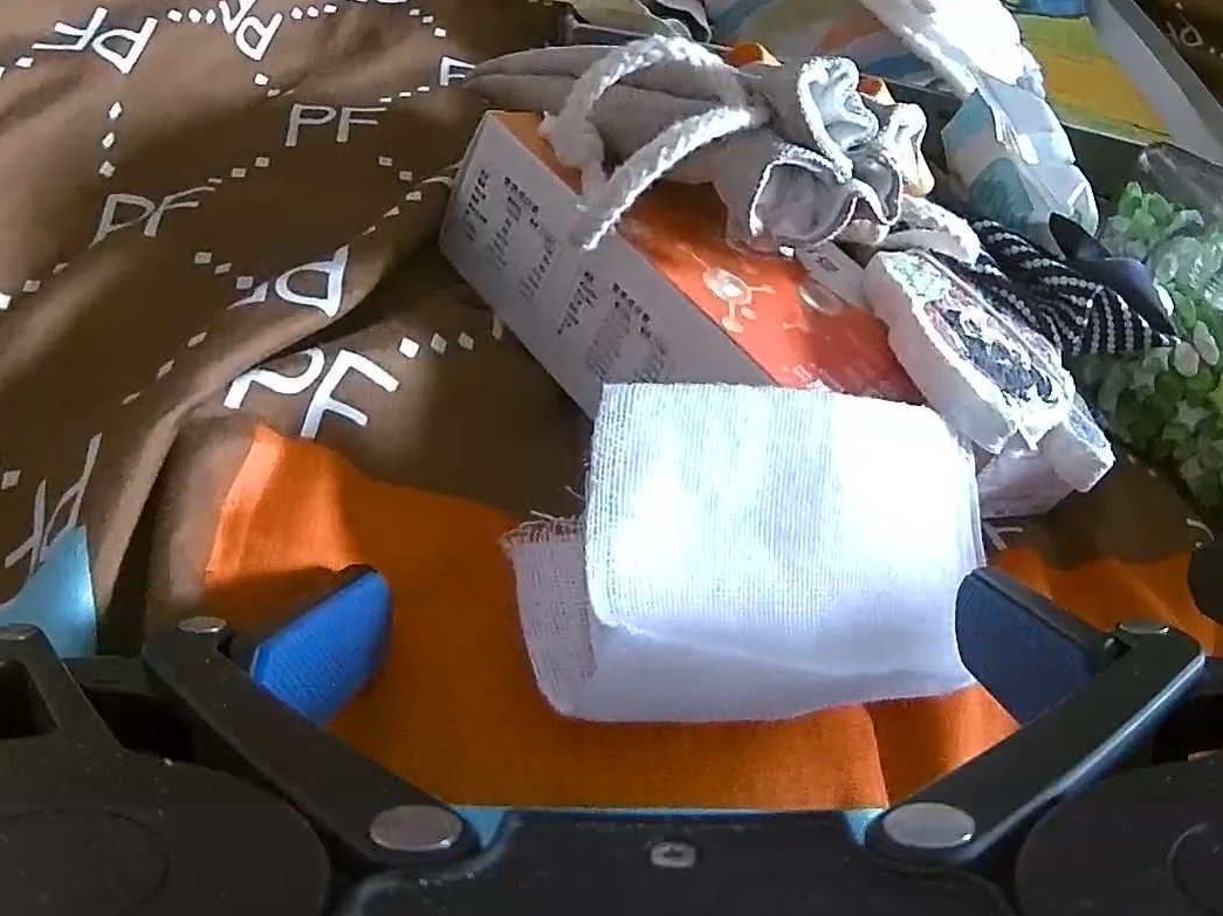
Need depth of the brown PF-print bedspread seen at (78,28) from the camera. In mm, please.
It's about 192 mm away.
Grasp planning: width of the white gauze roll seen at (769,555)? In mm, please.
Close to 62 mm.
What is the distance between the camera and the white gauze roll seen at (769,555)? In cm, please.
Estimated at 15.5 cm.
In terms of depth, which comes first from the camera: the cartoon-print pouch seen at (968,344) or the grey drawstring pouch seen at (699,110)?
The grey drawstring pouch is nearer the lens.
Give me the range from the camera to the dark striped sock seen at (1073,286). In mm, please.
It's 226 mm away.
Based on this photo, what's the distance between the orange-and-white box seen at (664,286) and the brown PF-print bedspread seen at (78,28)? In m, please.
Roughly 0.184 m.
